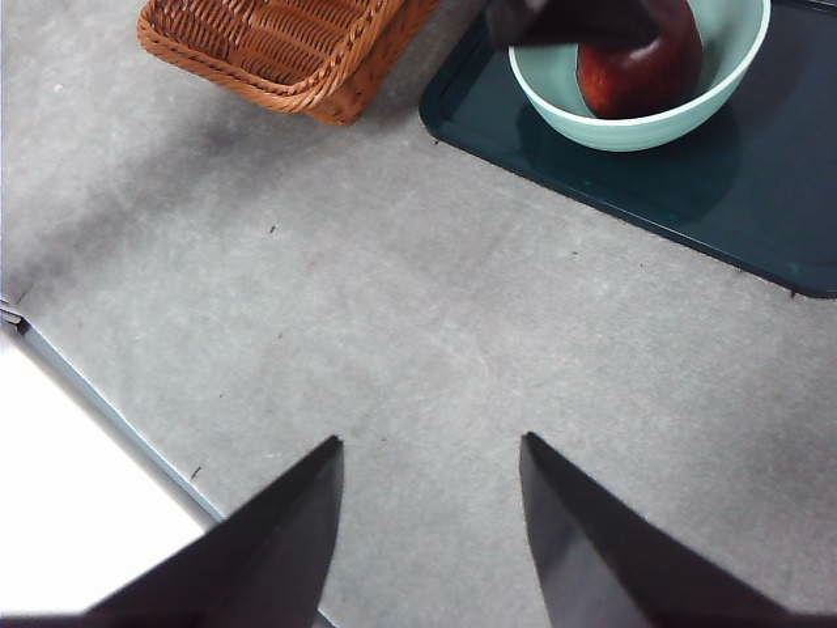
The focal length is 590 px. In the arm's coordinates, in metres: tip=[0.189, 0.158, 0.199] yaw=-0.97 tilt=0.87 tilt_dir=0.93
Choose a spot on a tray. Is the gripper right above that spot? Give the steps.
Tray: pixel (742, 190)
Going straight down, the gripper lands at: (564, 528)
Gap right in the picture ≈ 0.103 m
Gap up in the picture ≈ 0.157 m
Picture right, in the arm's axes = (cos(yaw), sin(yaw)) = (cos(-0.97), sin(-0.97)) = (0.565, -0.825)
Picture up, in the arm's axes = (-sin(yaw), cos(yaw)) = (0.825, 0.565)
Move = gap right × picture right + gap up × picture up = 0.103 × (0.565, -0.825) + 0.157 × (0.825, 0.565) = (0.188, 0.004) m
Target = tip + move = (0.189, 0.158) + (0.188, 0.004) = (0.377, 0.162) m
Length of the move = √(0.188² + 0.004²) = 0.188 m
Lined up (within 0.02 m)? 0.188 ≥ 0.02, so no
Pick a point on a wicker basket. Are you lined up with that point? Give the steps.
Wicker basket: pixel (330, 77)
Going straight down, the gripper lands at: (564, 528)
Gap right in the picture ≈ -0.099 m
Gap up in the picture ≈ 0.236 m
Picture right, in the arm's axes = (cos(yaw), sin(yaw)) = (cos(-0.97), sin(-0.97)) = (0.565, -0.825)
Picture up, in the arm's axes = (-sin(yaw), cos(yaw)) = (0.825, 0.565)
Move = gap right × picture right + gap up × picture up = -0.099 × (0.565, -0.825) + 0.236 × (0.825, 0.565) = (0.139, 0.215) m
Target = tip + move = (0.189, 0.158) + (0.139, 0.215) = (0.328, 0.373) m
Length of the move = √(0.139² + 0.215²) = 0.256 m
Lined up (within 0.02 m)? 0.256 ≥ 0.02, so no
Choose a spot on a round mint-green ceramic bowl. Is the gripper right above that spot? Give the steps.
Round mint-green ceramic bowl: pixel (730, 25)
Going straight down, the gripper lands at: (564, 528)
Gap right in the picture ≈ 0.107 m
Gap up in the picture ≈ 0.226 m
Picture right, in the arm's axes = (cos(yaw), sin(yaw)) = (cos(-0.97), sin(-0.97)) = (0.565, -0.825)
Picture up, in the arm's axes = (-sin(yaw), cos(yaw)) = (0.825, 0.565)
Move = gap right × picture right + gap up × picture up = 0.107 × (0.565, -0.825) + 0.226 × (0.825, 0.565) = (0.247, 0.039) m
Target = tip + move = (0.189, 0.158) + (0.247, 0.039) = (0.436, 0.197) m
Length of the move = √(0.247² + 0.039²) = 0.250 m
Lined up (within 0.02 m)? 0.250 ≥ 0.02, so no
